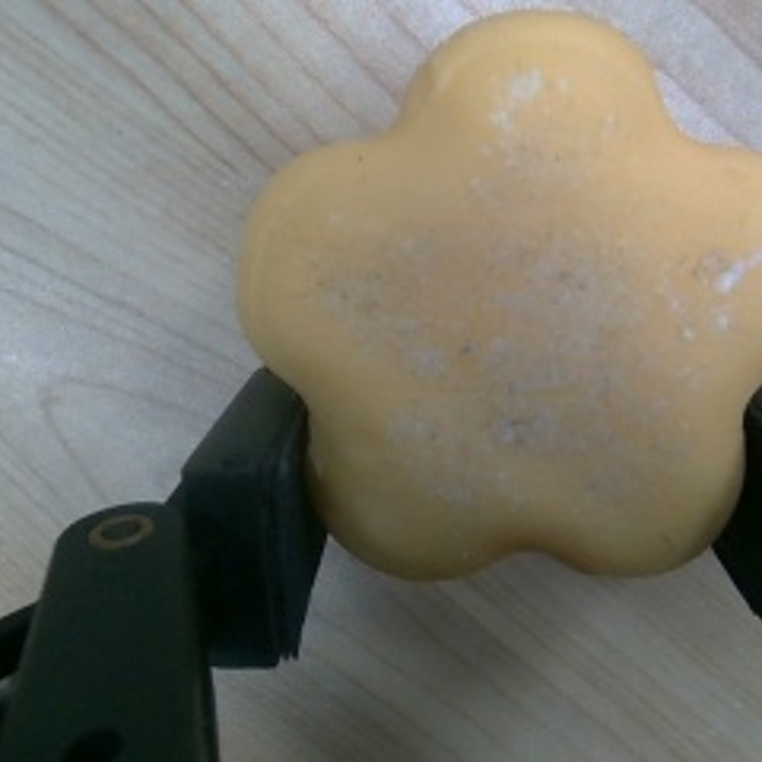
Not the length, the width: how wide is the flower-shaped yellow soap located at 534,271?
Looks like 5.6 centimeters.

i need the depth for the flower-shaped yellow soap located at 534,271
That's 6.6 centimeters.

